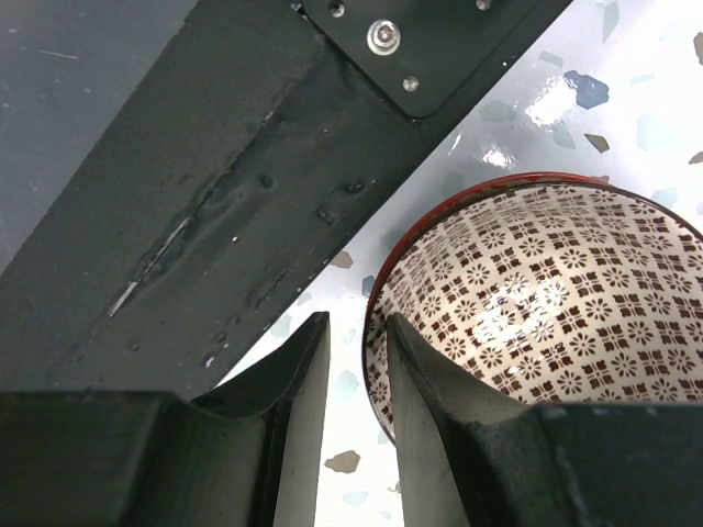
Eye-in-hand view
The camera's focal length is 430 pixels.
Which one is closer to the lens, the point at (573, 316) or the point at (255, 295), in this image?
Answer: the point at (573, 316)
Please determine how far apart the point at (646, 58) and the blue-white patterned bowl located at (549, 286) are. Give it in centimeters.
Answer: 10 centimeters
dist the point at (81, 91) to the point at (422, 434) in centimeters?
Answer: 20 centimeters
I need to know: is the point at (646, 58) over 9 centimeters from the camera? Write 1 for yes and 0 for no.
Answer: 1
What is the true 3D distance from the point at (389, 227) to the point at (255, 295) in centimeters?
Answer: 7 centimeters
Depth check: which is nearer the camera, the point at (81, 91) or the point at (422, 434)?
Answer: the point at (422, 434)
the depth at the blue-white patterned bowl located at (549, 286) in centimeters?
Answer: 18 centimeters
